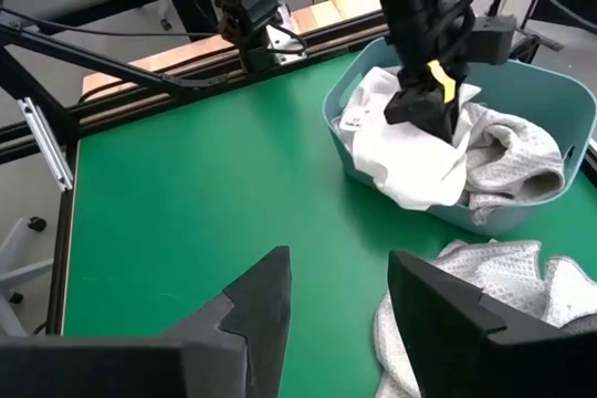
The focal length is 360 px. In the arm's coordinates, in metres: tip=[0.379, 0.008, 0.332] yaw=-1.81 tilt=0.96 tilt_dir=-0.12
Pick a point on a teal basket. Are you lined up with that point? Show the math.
Teal basket: pixel (531, 93)
Going straight down, the gripper lands at: (368, 388)
Error right in the picture ≈ 0.231 m
Error up in the picture ≈ 0.309 m
Picture right, in the arm's axes = (cos(yaw), sin(yaw)) = (cos(-1.81), sin(-1.81)) = (-0.237, -0.972)
Picture up, in the arm's axes = (-sin(yaw), cos(yaw)) = (0.972, -0.237)
Move = error right × picture right + error up × picture up = 0.231 × (-0.237, -0.972) + 0.309 × (0.972, -0.237) = (0.246, -0.298) m
New position = tip + move = (0.379, 0.008) + (0.246, -0.298) = (0.625, -0.290) m
Distance to move = √(0.246² + (-0.298)²) = 0.386 m
Lined up (within 0.02 m)? 0.386 ≥ 0.02, so no
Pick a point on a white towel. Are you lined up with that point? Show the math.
White towel: pixel (563, 297)
Going straight down, the gripper lands at: (368, 388)
Error right in the picture ≈ 0.170 m
Error up in the picture ≈ 0.053 m
Picture right, in the arm's axes = (cos(yaw), sin(yaw)) = (cos(-1.81), sin(-1.81)) = (-0.237, -0.972)
Picture up, in the arm's axes = (-sin(yaw), cos(yaw)) = (0.972, -0.237)
Move = error right × picture right + error up × picture up = 0.170 × (-0.237, -0.972) + 0.053 × (0.972, -0.237) = (0.011, -0.178) m
New position = tip + move = (0.379, 0.008) + (0.011, -0.178) = (0.390, -0.170) m
Distance to move = √(0.011² + (-0.178)²) = 0.178 m
Lined up (within 0.02 m)? 0.178 ≥ 0.02, so no
